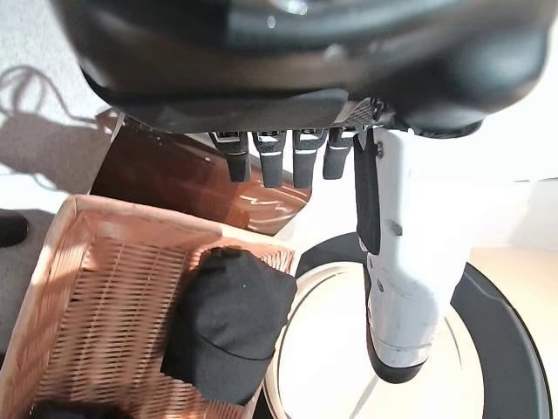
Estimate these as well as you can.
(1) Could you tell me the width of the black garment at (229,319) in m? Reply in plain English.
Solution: About 0.098 m, judging by the image.
